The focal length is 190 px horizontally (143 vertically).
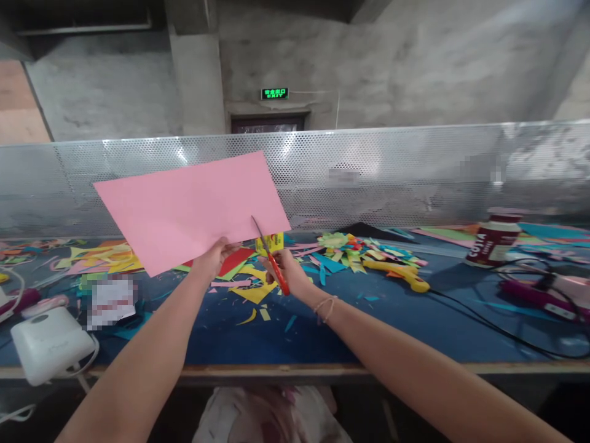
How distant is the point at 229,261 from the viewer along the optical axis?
0.527 metres

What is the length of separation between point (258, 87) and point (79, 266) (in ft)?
9.221

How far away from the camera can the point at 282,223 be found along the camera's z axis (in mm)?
399

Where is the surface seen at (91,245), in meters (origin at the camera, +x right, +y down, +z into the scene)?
(-0.810, 0.132, 0.569)

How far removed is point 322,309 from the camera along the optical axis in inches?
12.47

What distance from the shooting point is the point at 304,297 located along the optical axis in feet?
1.077

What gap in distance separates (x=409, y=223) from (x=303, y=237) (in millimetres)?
499

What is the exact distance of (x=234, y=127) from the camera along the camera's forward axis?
231.6 cm

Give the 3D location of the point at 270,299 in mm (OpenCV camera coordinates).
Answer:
(-50, 207, 388)

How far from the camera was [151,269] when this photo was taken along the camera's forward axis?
0.246m

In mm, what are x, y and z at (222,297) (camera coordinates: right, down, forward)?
(-146, 208, 372)

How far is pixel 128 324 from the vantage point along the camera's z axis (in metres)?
0.259

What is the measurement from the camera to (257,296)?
0.392 metres

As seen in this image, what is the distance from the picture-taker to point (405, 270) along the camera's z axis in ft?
1.836

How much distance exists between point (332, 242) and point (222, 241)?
39.0 centimetres
